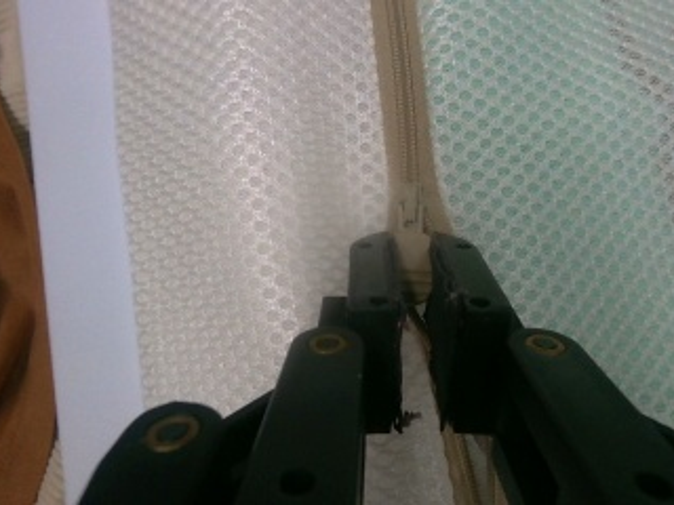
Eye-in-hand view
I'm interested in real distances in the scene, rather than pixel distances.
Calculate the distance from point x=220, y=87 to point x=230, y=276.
5.5 cm
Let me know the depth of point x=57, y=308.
13.2 cm
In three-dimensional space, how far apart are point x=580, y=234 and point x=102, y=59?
14.9 cm
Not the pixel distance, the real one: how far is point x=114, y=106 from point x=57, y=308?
6.0 cm
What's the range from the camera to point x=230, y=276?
13.0 cm
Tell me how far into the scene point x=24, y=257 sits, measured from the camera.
21.0 cm
